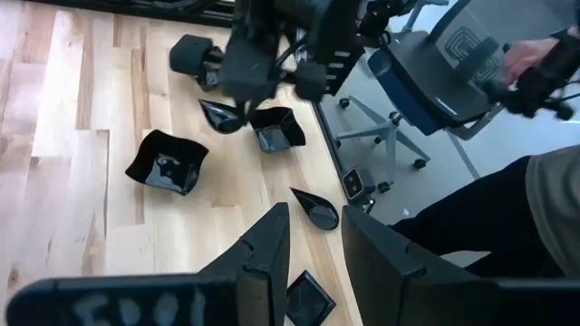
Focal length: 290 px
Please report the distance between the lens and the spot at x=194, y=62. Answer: 33.3 cm
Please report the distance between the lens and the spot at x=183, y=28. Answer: 60.4 cm
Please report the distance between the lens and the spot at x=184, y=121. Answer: 48.7 cm
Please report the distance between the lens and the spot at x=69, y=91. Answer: 44.7 cm
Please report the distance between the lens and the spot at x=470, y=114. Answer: 129.6 cm
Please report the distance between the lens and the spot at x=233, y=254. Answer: 6.8 cm
